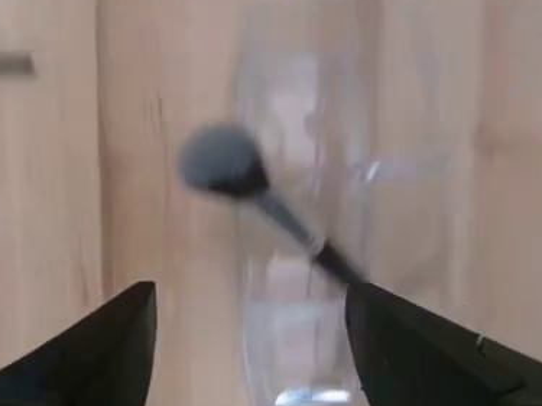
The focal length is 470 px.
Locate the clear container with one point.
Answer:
(302, 343)

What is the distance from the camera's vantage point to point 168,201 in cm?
23.1

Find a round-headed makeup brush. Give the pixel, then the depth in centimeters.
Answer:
(250, 197), 23.5 centimeters

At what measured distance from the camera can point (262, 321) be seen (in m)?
0.239

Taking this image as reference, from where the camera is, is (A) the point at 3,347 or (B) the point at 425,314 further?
(A) the point at 3,347

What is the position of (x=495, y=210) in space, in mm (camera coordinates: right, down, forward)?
(109, 4, 246)

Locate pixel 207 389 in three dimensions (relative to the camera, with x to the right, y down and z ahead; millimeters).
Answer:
(-33, 98, 238)

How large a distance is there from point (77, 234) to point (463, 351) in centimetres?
20.1

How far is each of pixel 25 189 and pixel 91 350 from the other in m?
0.187

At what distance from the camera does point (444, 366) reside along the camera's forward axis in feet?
0.233

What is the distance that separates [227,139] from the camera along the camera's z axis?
0.232m

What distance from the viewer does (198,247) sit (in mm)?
234

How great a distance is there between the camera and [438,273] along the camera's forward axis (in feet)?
0.805

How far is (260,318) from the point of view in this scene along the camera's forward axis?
23.9 centimetres

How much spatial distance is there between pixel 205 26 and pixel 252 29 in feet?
0.074

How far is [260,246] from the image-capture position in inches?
9.31

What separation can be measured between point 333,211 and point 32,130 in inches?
6.14

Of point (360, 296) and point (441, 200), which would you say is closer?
point (360, 296)

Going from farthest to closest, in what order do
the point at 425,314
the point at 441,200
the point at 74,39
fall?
the point at 441,200, the point at 74,39, the point at 425,314
